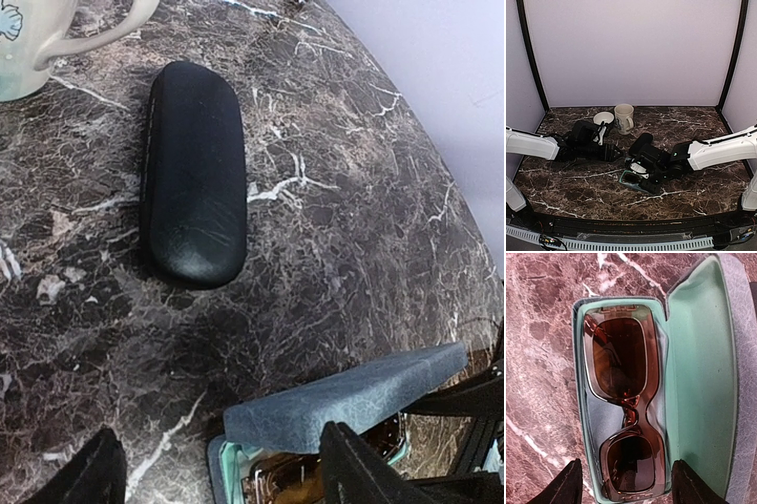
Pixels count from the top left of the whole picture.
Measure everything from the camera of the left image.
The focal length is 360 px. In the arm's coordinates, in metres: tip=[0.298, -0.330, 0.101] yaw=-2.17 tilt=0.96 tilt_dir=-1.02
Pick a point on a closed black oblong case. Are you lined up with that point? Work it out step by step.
Closed black oblong case: at (194, 173)
Where the gripper would land if it went straight down: (134, 426)
Error right in the picture ≈ 0.012 m
Error up in the picture ≈ 0.127 m
Picture right, in the arm's axes = (cos(yaw), sin(yaw)) = (cos(-2.17), sin(-2.17)) = (-0.564, -0.826)
Picture up, in the arm's axes = (-sin(yaw), cos(yaw)) = (0.826, -0.564)
Move = error right × picture right + error up × picture up = 0.012 × (-0.564, -0.826) + 0.127 × (0.826, -0.564) = (0.098, -0.082) m
Target = tip + move = (0.298, -0.330) + (0.098, -0.082) = (0.396, -0.412) m
Distance to move = √(0.098² + (-0.082)²) = 0.128 m
Lined up (within 0.02 m)? 0.128 ≥ 0.02, so no
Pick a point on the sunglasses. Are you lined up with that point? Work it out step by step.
Sunglasses: at (293, 478)
Where the gripper would land if it went straight down: (134, 426)
Error right in the picture ≈ 0.077 m
Error up in the picture ≈ -0.031 m
Picture right, in the arm's axes = (cos(yaw), sin(yaw)) = (cos(-2.17), sin(-2.17)) = (-0.564, -0.826)
Picture up, in the arm's axes = (-sin(yaw), cos(yaw)) = (0.826, -0.564)
Move = error right × picture right + error up × picture up = 0.077 × (-0.564, -0.826) + (-0.031) × (0.826, -0.564) = (-0.069, -0.046) m
Target = tip + move = (0.298, -0.330) + (-0.069, -0.046) = (0.229, -0.376) m
Distance to move = √((-0.069)² + (-0.046)²) = 0.083 m
Lined up (within 0.02 m)? 0.083 ≥ 0.02, so no
